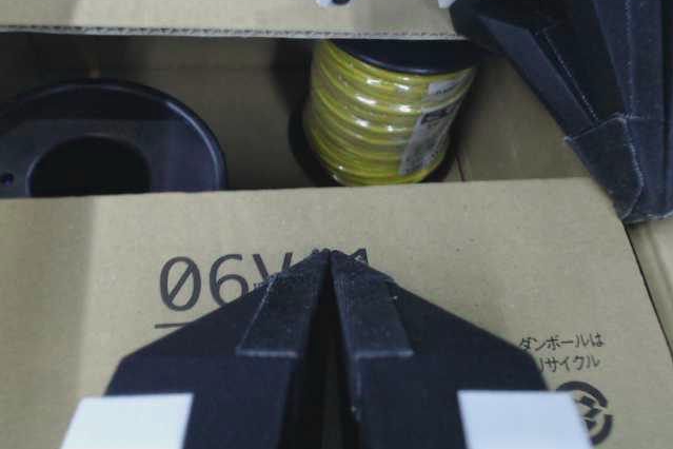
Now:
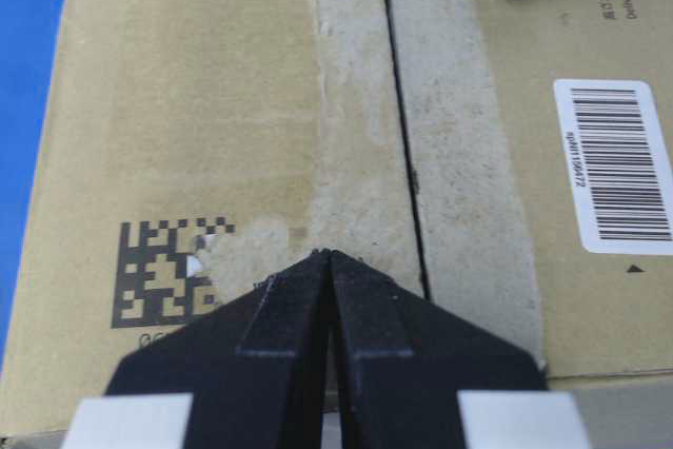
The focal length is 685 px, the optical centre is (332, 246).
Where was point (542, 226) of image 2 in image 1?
hidden
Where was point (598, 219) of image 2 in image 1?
hidden
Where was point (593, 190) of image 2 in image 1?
hidden
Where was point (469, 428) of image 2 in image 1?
on the gripper
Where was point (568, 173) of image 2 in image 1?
hidden
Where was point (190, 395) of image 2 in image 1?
on the gripper
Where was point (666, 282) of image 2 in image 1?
out of view
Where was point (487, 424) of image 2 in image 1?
on the gripper
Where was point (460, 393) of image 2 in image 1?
on the gripper
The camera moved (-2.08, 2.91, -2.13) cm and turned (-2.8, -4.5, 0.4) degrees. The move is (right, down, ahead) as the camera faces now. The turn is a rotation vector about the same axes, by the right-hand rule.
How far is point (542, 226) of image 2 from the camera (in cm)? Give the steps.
Same point in image 1: hidden, so can't triangulate
Depth by eye ~ 16.9 cm
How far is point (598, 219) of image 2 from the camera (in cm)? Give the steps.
Same point in image 1: hidden, so can't triangulate
Depth by eye ~ 17.0 cm
